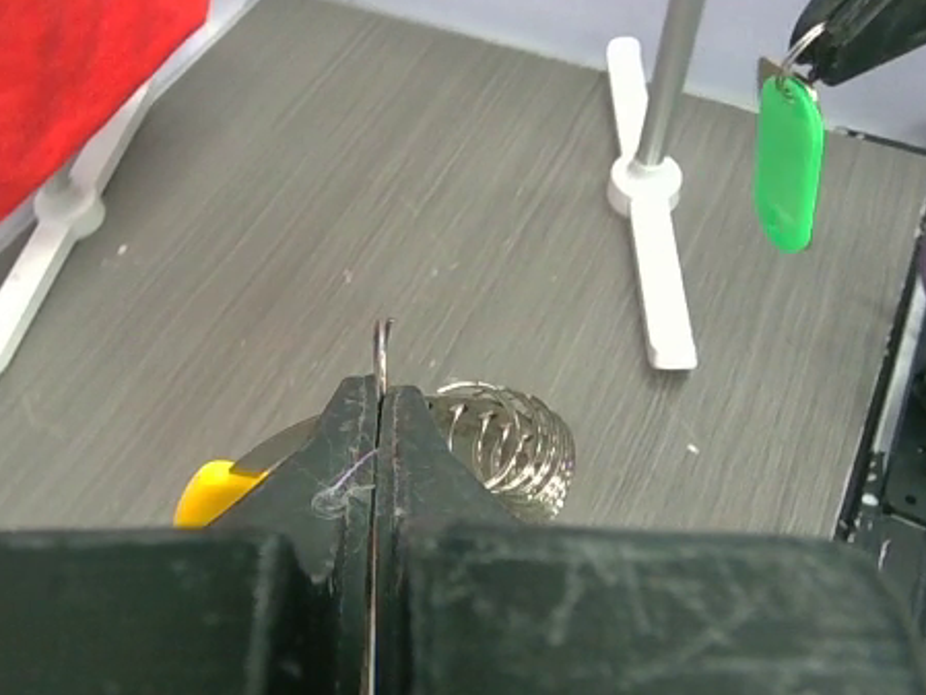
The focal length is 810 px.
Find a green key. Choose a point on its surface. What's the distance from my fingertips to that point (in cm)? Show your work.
Where the fingertips would meet: at (372, 398), depth ≈ 14.9 cm
Green key: at (788, 157), depth ≈ 18.0 cm
Forward = object depth - fingertip depth = 18.0 - 14.9 = 3.1 cm
Right of the fingertips ≈ 9.3 cm
Down from the fingertips ≈ -5.0 cm
Straight-line distance = sqrt(forward^2 + right^2 + down^2) = sqrt(3.1^2 + 9.3^2 + (-5.0)^2) = 11.0 cm
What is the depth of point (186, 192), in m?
0.75
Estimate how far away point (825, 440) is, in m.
0.54
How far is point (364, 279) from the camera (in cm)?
66.8
